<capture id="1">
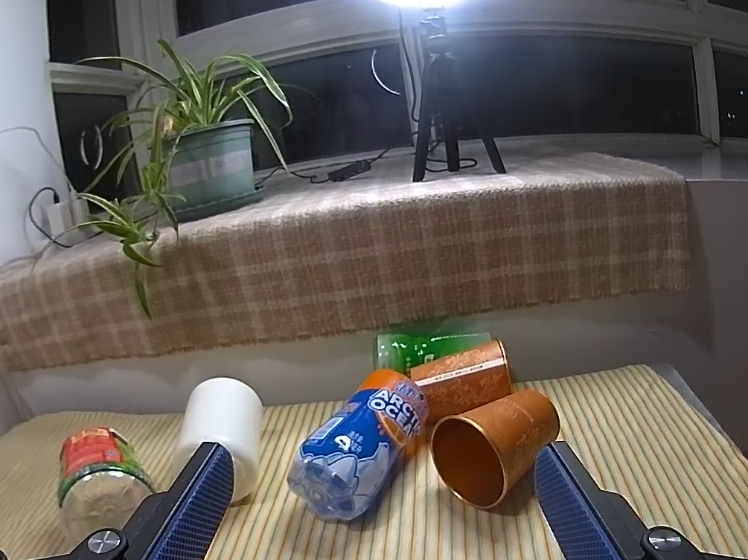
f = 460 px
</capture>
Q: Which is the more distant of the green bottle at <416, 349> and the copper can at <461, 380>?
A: The green bottle
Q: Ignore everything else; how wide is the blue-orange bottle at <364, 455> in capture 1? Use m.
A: Approximately 0.061 meters
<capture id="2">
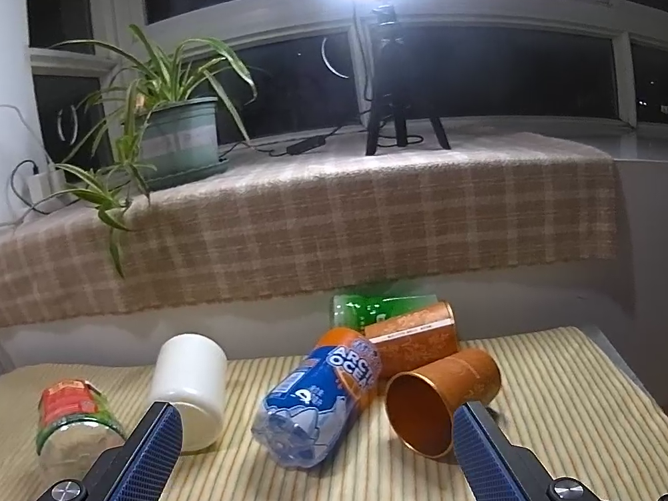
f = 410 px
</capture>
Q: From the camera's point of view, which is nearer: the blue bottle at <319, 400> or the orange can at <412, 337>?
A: The blue bottle
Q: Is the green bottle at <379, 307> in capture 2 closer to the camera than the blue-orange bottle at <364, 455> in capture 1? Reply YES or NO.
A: NO
